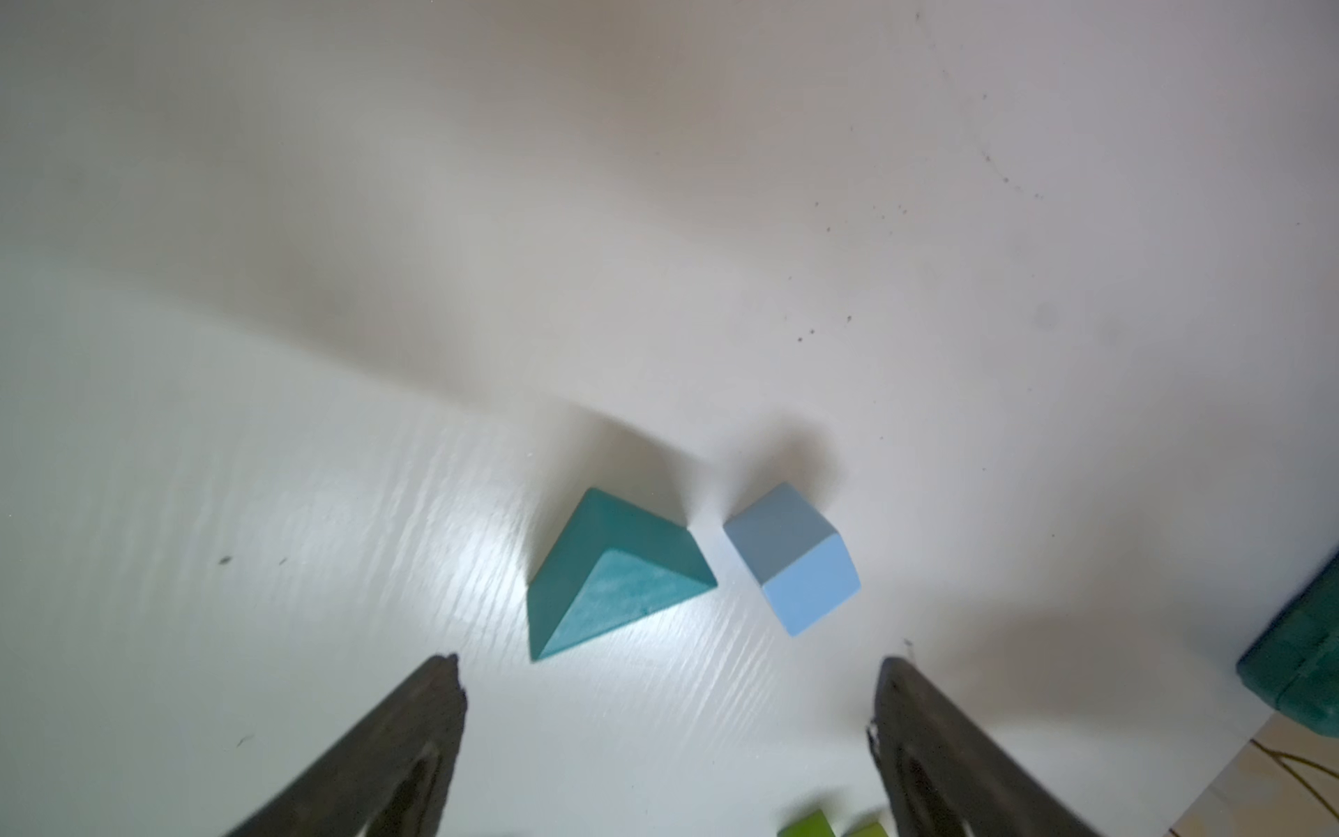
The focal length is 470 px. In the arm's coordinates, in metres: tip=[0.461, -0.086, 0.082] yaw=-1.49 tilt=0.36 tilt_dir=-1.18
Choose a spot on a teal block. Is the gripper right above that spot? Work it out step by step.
Teal block: at (625, 565)
Going straight down, the gripper lands at: (623, 569)
Error right in the image: about 0.000 m
Error up in the image: about 0.001 m
Image right, in the arm's axes = (cos(yaw), sin(yaw)) = (cos(-1.49), sin(-1.49)) = (0.081, -0.997)
Image up, in the arm's axes = (-sin(yaw), cos(yaw)) = (0.997, 0.081)
Move = error right * image right + error up * image up = 0.000 * (0.081, -0.997) + 0.001 * (0.997, 0.081) = (0.001, 0.000) m
Target = tip + move = (0.461, -0.086) + (0.001, 0.000) = (0.462, -0.086) m
Length of the move = sqrt(0.001^2 + 0.000^2) = 0.001 m
Lined up (within 0.02 m)? 0.001 < 0.02, so yes
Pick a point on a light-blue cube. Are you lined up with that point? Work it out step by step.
Light-blue cube: at (788, 542)
Going straight down, the gripper lands at: (623, 569)
Error right in the image: about 0.055 m
Error up in the image: about -0.009 m (as if seen from straight overhead; perspective puts the point's pixel above the landing spot)
Image right, in the arm's axes = (cos(yaw), sin(yaw)) = (cos(-1.49), sin(-1.49)) = (0.081, -0.997)
Image up, in the arm's axes = (-sin(yaw), cos(yaw)) = (0.997, 0.081)
Move = error right * image right + error up * image up = 0.055 * (0.081, -0.997) + (-0.009) * (0.997, 0.081) = (-0.005, -0.056) m
Target = tip + move = (0.461, -0.086) + (-0.005, -0.056) = (0.456, -0.142) m
Length of the move = sqrt((-0.005)^2 + (-0.056)^2) = 0.056 m
Lined up (within 0.02 m)? 0.056 >= 0.02, so no
